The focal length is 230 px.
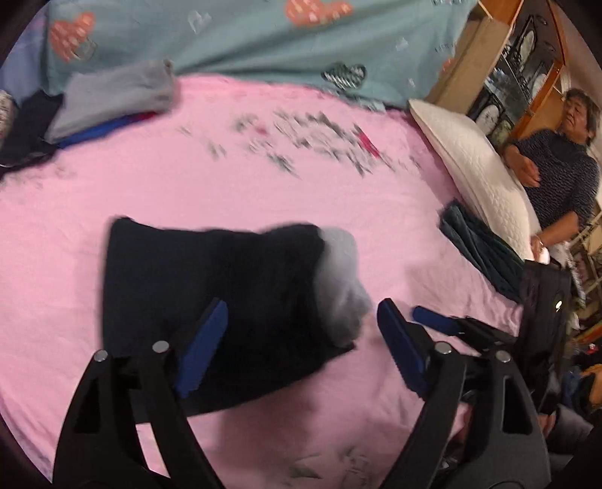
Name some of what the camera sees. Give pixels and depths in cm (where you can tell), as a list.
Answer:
- pink bed sheet [263, 180]: 32.7 cm
- teal quilt [263, 42]: 38.3 cm
- dark navy pants [196, 284]
- dark green garment [481, 249]: 41.9 cm
- person [561, 176]
- white pillow [473, 165]: 45.5 cm

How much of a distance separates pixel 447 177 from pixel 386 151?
0.24 metres

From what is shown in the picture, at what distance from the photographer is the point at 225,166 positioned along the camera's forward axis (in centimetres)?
32.1

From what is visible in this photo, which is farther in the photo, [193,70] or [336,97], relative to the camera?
[336,97]

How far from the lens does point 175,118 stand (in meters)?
0.35

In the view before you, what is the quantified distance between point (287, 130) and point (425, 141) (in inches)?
20.07

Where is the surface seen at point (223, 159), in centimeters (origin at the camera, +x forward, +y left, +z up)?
(32.8, 12.0, 12.3)

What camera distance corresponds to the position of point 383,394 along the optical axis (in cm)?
19.6

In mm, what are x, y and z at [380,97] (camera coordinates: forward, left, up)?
(608, -254, 453)

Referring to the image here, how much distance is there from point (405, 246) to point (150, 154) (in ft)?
1.41

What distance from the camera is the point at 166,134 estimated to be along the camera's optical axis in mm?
321

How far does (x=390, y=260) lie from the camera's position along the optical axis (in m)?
0.31

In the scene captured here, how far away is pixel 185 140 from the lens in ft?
1.07

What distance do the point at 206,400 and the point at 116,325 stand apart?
0.350 feet

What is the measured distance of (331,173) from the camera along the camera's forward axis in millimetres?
382

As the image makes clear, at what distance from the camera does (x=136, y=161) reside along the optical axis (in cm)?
27.8

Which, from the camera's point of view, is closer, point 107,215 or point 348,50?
point 107,215

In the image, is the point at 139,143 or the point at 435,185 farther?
the point at 435,185
